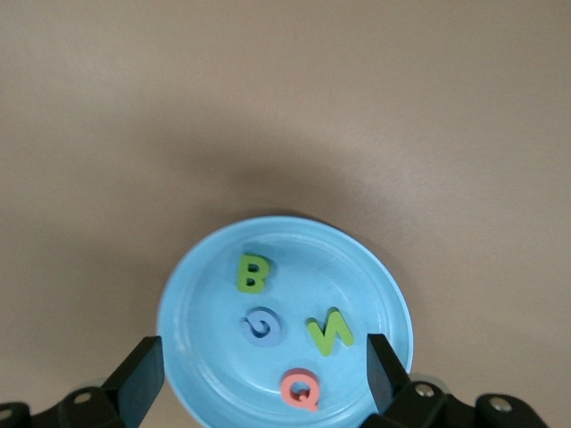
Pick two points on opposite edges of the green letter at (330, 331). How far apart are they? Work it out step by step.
True size ≈ 2.8 cm
Edges: (314, 340), (346, 324)
Apparent size = √((346 - 314)² + (340 - 324)²) = 36 px
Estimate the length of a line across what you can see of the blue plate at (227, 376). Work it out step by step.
True size ≈ 19.5 cm
Edges: (158, 322), (410, 322)
Apparent size = 410 - 158 = 252 px
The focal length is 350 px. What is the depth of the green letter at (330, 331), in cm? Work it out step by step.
Depth = focal length · true size / apparent size = 350 · 2.8 / 36 = 27.2 cm
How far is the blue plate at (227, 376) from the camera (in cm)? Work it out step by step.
Depth = focal length · true size / apparent size = 350 · 19.5 / 252 = 27.1 cm
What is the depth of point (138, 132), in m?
0.278
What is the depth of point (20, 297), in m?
0.309
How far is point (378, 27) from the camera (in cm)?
24.8
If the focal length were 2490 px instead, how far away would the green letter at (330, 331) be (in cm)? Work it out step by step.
Depth = focal length · true size / apparent size = 2490 · 2.8 / 36 = 193.7 cm
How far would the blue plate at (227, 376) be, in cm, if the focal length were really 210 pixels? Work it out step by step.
Depth = focal length · true size / apparent size = 210 · 19.5 / 252 = 16.2 cm
